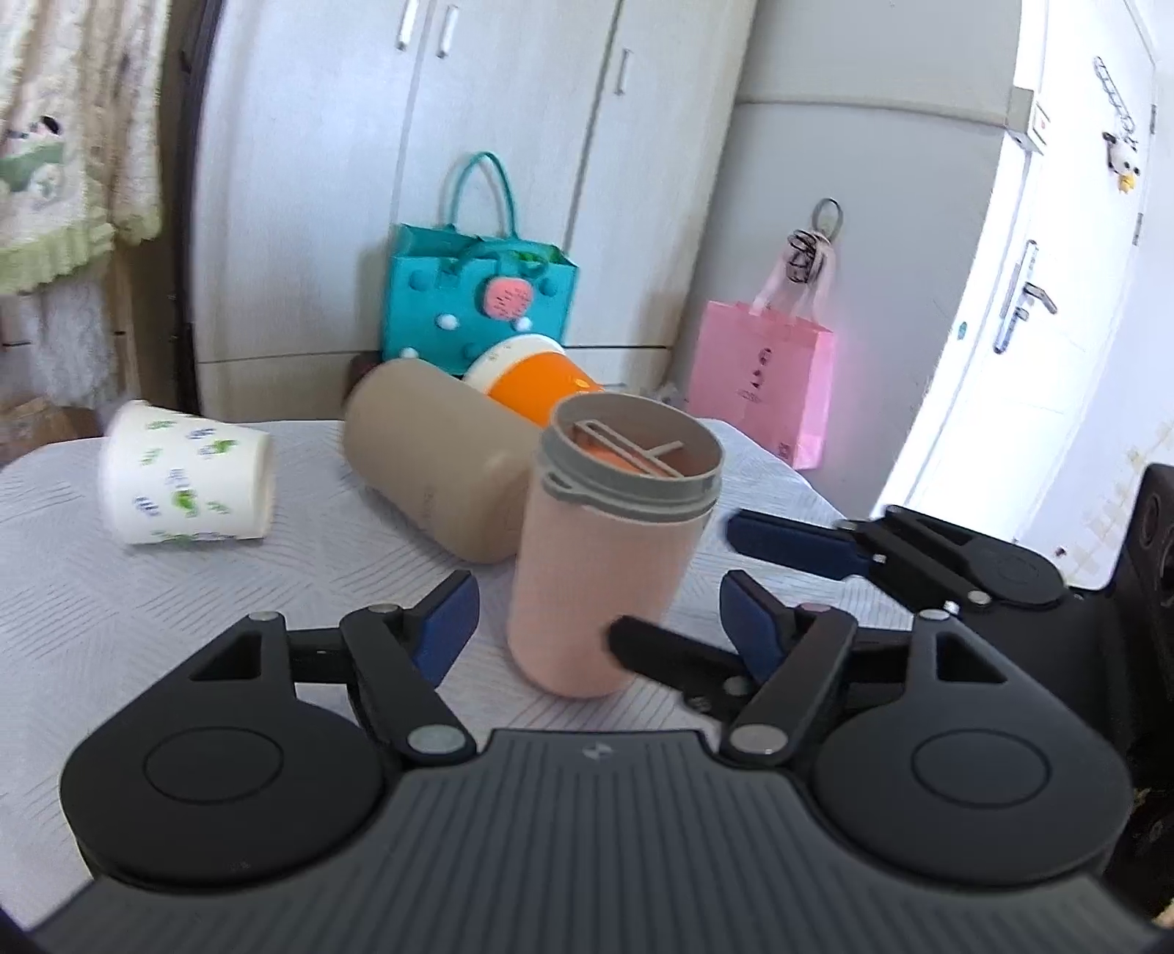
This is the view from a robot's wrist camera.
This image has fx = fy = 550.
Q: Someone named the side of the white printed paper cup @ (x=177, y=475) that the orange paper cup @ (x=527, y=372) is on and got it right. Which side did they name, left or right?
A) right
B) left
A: A) right
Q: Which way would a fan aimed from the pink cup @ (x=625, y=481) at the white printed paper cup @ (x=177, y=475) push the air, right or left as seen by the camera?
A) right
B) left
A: B) left
